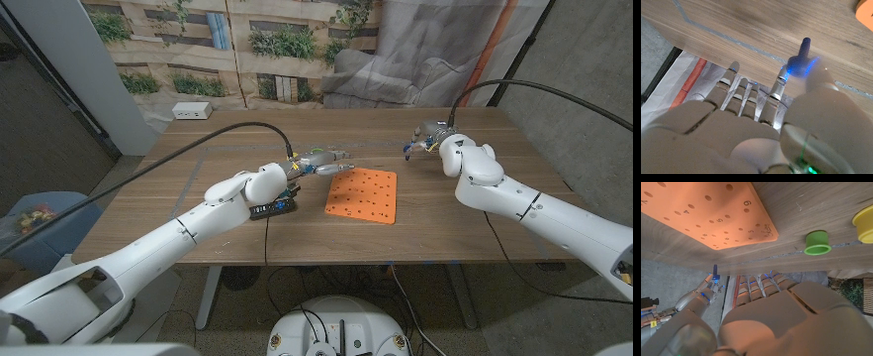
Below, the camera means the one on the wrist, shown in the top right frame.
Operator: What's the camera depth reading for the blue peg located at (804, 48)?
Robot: 0.141 meters
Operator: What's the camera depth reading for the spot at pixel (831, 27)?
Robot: 0.175 meters
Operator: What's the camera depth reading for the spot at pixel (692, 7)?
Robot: 0.249 meters
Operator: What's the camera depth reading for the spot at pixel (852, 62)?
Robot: 0.219 meters
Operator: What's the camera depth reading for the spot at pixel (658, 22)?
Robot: 0.369 meters
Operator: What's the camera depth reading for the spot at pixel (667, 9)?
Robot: 0.289 meters
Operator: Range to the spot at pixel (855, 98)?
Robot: 0.331 meters
